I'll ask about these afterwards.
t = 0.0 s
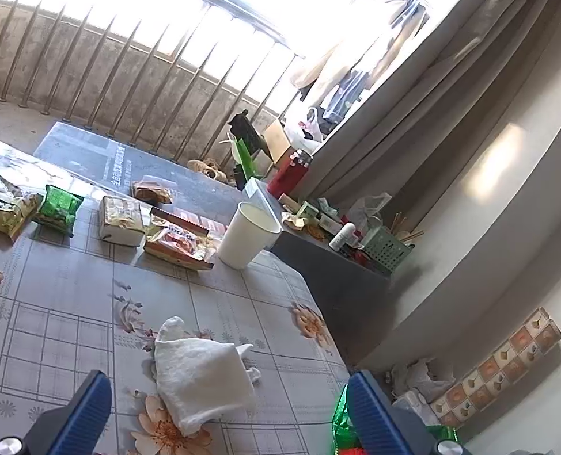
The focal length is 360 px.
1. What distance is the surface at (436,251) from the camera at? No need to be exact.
1.4 meters
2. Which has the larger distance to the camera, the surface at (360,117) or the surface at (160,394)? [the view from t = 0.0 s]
The surface at (360,117)
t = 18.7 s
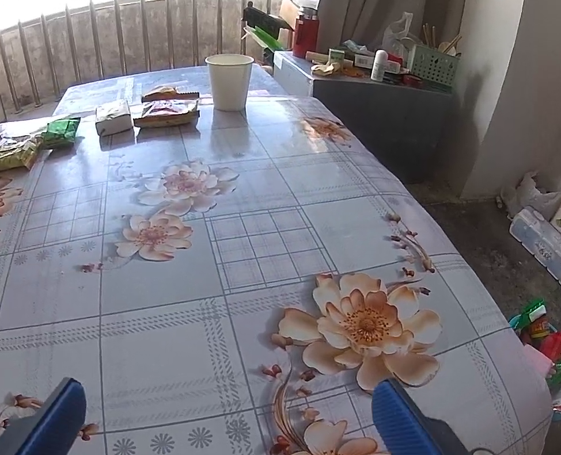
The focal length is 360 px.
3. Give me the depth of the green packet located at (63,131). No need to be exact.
0.4 meters
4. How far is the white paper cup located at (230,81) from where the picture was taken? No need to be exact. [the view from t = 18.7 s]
0.5 meters
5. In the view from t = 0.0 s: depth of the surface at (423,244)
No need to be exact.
1.4 meters
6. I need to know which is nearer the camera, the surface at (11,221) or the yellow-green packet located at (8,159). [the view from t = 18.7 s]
The surface at (11,221)
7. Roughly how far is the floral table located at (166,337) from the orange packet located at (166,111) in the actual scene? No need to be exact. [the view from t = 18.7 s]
0.4 meters
